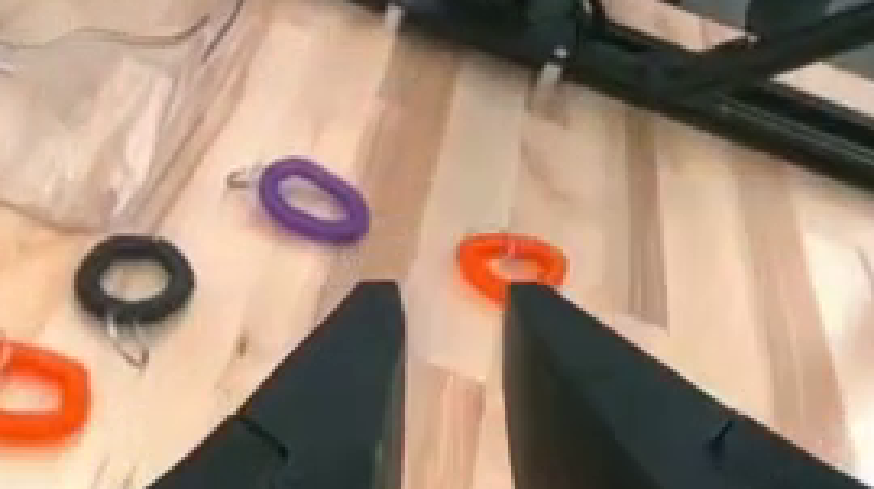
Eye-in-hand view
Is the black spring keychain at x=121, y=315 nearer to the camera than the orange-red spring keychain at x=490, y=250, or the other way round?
The closer one is the black spring keychain.
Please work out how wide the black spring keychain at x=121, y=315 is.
Something like 1.8 inches.
